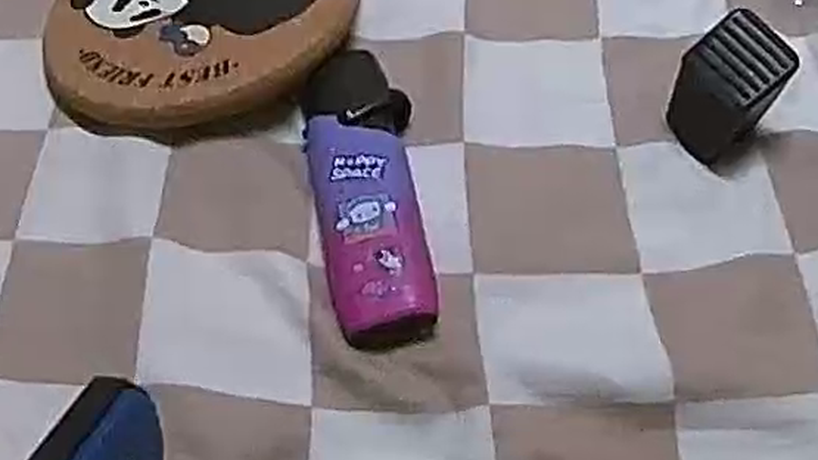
### For someone standing across from the camera and looking straight back at it, is the purple vape to the right or left of the black clip?
Right.

### With y pointing up, when moving the mouse from the black clip to the purple vape, is the vertical offset negative or positive?
Negative.

### Which of the black clip or the purple vape sits with a smaller gap to the image's upper border?
The black clip.

### Swinging the camera right or left would put the black clip closer to the centre of view. Which is it?
Right.

